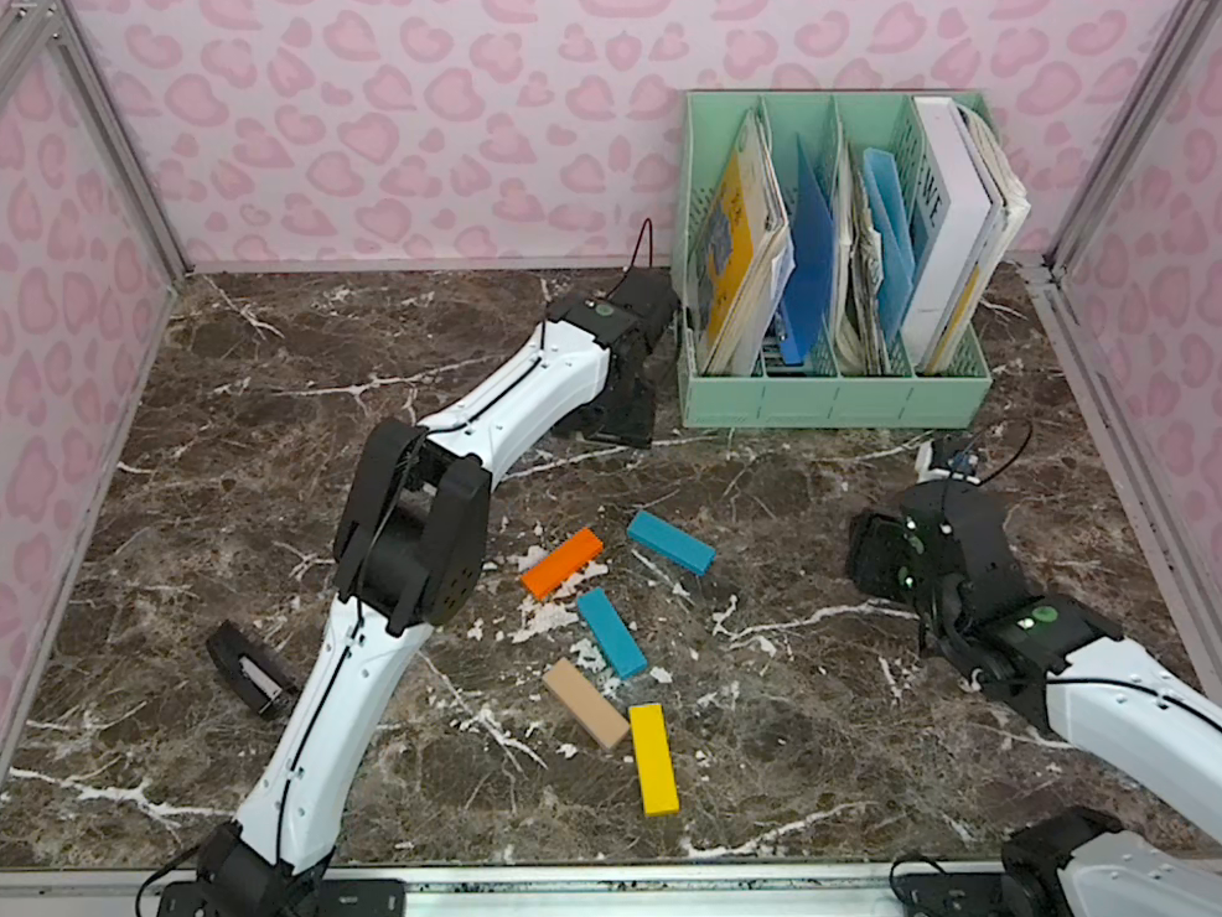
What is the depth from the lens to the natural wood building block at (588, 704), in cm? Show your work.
Opposite edges: (551, 668), (624, 741)
Actual span: about 9.4 cm
Span in the image = sqrt((624 - 551)^2 + (741 - 668)^2) = 103 px
Focal length: about 930 px
Distance = focal length * actual span / span in the image = 930 * 9.4 / 103 = 84.9 cm
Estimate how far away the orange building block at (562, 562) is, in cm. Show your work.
Opposite edges: (527, 590), (597, 535)
Actual span: about 9.2 cm
Span in the image = sqrt((597 - 527)^2 + (590 - 535)^2) = 89 px
Distance = focal length * actual span / span in the image = 930 * 9.2 / 89 = 96.1 cm
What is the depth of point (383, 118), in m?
1.105
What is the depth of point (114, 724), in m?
0.864
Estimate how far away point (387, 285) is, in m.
1.222
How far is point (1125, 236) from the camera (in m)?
1.154
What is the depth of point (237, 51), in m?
1.033
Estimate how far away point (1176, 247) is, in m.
1.057
